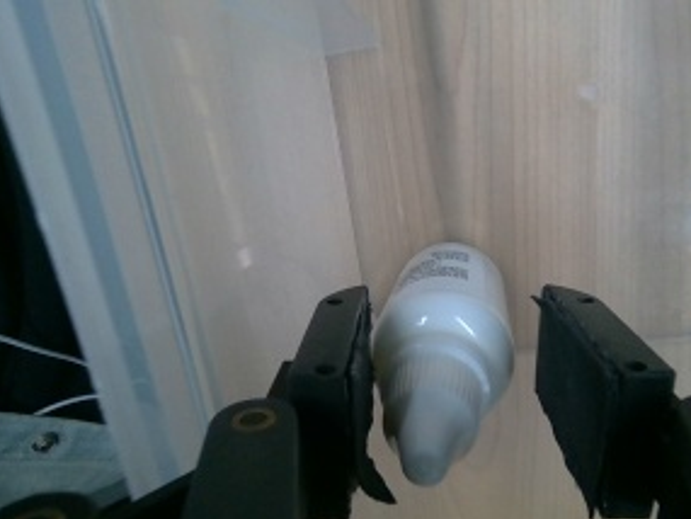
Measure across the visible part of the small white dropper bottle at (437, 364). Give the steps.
Actual size ≈ 2.3 cm
Edge pixels: (377, 364), (512, 364)
Size in pixels = 512 − 377 = 135 px
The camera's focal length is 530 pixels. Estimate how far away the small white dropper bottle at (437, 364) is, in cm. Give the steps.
Depth = focal length × actual size ÷ size in pixels = 530 × 2.3 ÷ 135 = 9.0 cm
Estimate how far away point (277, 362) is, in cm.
17.4
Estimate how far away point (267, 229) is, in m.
0.160
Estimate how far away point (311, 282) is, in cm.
16.4
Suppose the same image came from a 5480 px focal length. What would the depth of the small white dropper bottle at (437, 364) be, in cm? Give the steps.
Depth = focal length × actual size ÷ size in pixels = 5480 × 2.3 ÷ 135 = 93.4 cm
